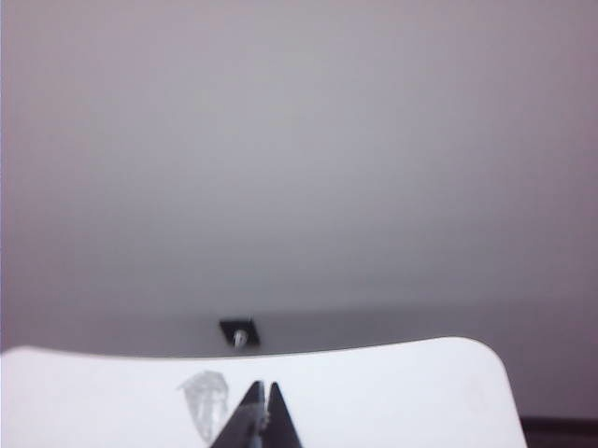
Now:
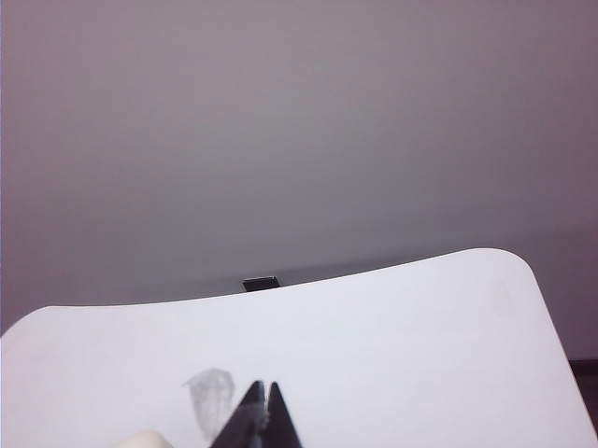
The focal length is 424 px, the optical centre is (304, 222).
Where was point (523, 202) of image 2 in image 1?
[500, 275]
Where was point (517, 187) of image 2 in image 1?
[495, 261]
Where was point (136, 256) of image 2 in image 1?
[121, 287]
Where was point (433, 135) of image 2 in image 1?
[422, 208]
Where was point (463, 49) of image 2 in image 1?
[456, 137]
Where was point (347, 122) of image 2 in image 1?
[342, 187]
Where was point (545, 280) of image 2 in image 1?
[515, 347]
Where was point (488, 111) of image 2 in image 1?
[474, 192]
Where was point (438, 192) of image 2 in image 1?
[422, 259]
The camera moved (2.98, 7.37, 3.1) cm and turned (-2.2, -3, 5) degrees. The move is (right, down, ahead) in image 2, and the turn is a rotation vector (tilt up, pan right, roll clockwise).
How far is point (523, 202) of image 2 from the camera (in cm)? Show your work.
Match in image 1: (500, 275)
Lens distortion: small
Corrected for the turn = (500, 275) rotated by (2.2, 3, -5) degrees = (530, 241)
Disparity in y = 241 − 202 = 39 px
Pixels from centre = 241 − 222 = 19 px
Depth = (focal length × move down − pixels from centre × move ahead) ÷ disparity = (424 × 7.37 − 19 × 3.1) ÷ 39 = (3124.88 − 58.9) ÷ 39 = 3065.98 ÷ 39 = 78.6 cm
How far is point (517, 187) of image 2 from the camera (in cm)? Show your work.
Match in image 1: (495, 261)
Lens distortion: small
Corrected for the turn = (495, 261) rotated by (2.2, 3, -5) degrees = (524, 227)
Disparity in y = 227 − 187 = 40 px
Pixels from centre = 227 − 222 = 5 px
Depth = (focal length × move down − pixels from centre × move ahead) ÷ disparity = (424 × 7.37 − 5 × 3.1) ÷ 40 = (3124.88 − 15.5) ÷ 40 = 3109.38 ÷ 40 = 77.7 cm
